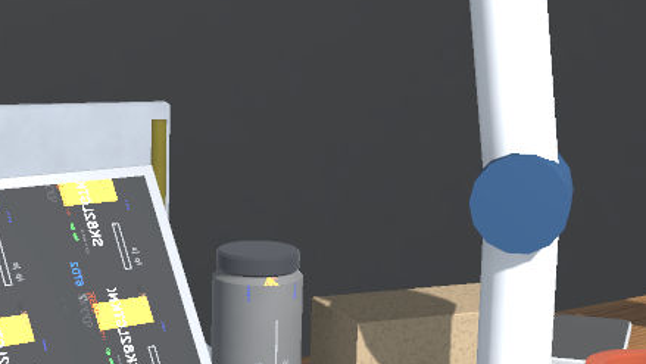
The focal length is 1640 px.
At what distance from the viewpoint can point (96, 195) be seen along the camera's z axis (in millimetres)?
1191

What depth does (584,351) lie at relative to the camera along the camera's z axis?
54.21 inches

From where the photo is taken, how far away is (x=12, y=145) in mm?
2849

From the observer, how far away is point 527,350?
43.69 inches

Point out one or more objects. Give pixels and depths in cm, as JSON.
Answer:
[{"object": "jar", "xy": [256, 323], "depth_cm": 121.1}, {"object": "phone", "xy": [586, 338], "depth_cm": 141.8}]

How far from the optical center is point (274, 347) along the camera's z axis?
1.218m

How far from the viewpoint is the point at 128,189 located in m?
1.208
